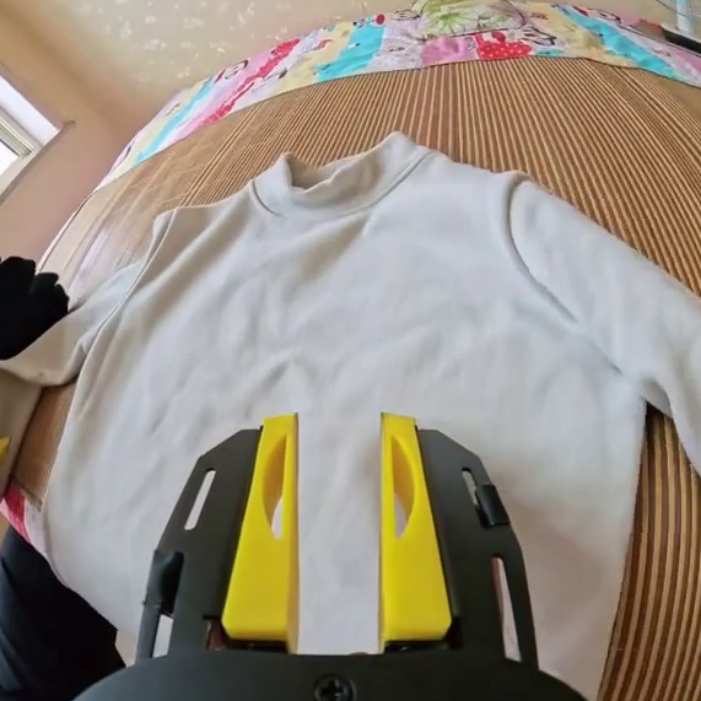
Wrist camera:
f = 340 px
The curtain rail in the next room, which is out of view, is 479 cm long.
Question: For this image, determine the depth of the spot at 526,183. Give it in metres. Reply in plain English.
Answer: In camera coordinates, the spot at 526,183 has a depth of 0.224 metres.

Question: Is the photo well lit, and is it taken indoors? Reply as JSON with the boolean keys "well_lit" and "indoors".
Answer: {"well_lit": true, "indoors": true}

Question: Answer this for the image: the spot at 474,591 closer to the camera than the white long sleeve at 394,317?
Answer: Yes

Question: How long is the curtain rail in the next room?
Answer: 479 cm

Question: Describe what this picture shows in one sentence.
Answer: A pale long-sleeved top with a raised collar is spread out on a brown striped surface, with yellow and black gripper jaws in front of it.

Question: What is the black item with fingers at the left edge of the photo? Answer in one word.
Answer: Glove

